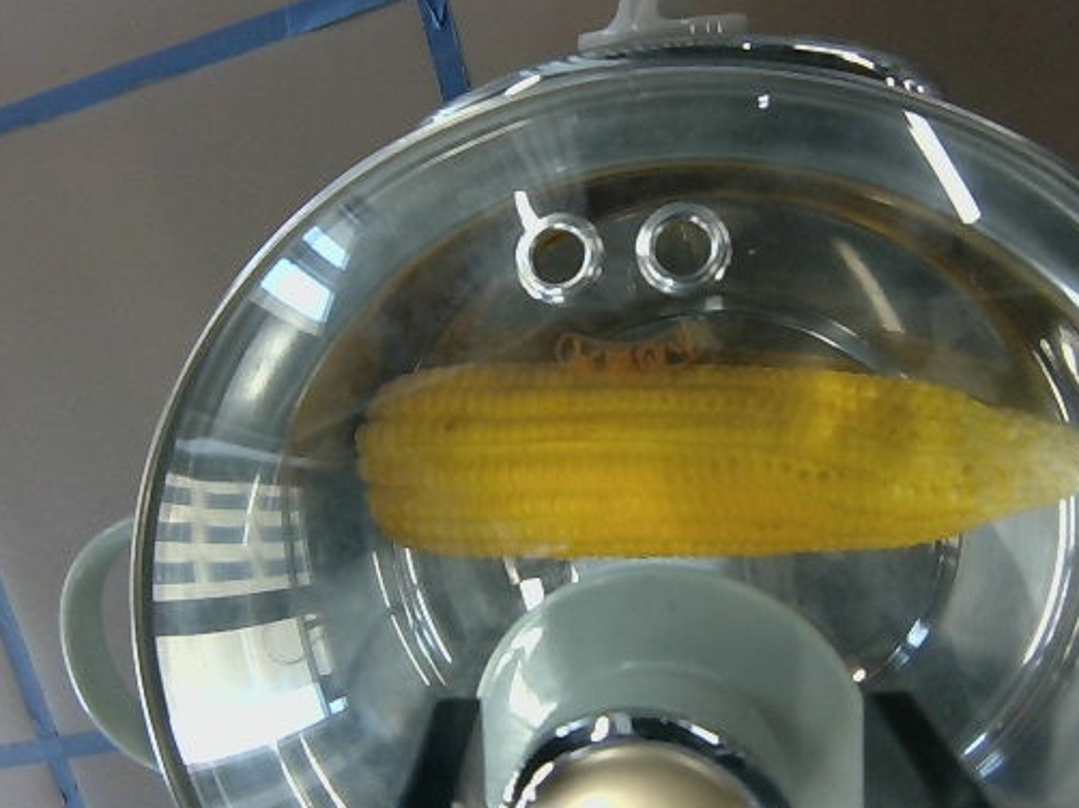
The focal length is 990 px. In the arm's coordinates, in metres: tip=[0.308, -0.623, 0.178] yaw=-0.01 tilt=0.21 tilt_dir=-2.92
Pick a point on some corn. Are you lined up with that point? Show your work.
Corn: at (484, 460)
Where the gripper would land: (671, 743)
Gap right in the picture ~ -0.057 m
Gap up in the picture ~ 0.025 m
Picture right, in the arm's axes = (cos(yaw), sin(yaw)) = (cos(-0.01), sin(-0.01)) = (1.000, -0.010)
Picture up, in the arm's axes = (-sin(yaw), cos(yaw)) = (0.010, 1.000)
Move = gap right * picture right + gap up * picture up = -0.057 * (1.000, -0.010) + 0.025 * (0.010, 1.000) = (-0.057, 0.026) m
Goal = tip + move = (0.308, -0.623) + (-0.057, 0.026) = (0.251, -0.597) m
Distance to move = sqrt((-0.057)**2 + 0.026**2) = 0.063 m
Lined up (within 0.02 m)? 0.063 >= 0.02, so no
